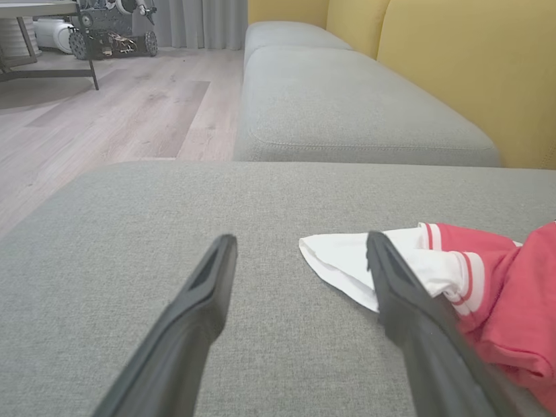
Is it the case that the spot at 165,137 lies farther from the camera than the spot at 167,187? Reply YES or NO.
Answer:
YES
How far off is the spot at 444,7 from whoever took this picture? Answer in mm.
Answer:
970 mm
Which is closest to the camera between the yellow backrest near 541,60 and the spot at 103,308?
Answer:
The spot at 103,308
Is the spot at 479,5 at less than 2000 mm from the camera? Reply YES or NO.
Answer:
YES
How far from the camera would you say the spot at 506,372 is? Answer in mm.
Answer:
203 mm
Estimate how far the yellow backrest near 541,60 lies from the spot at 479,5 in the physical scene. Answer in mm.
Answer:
306 mm
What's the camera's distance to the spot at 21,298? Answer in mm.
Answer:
264 mm
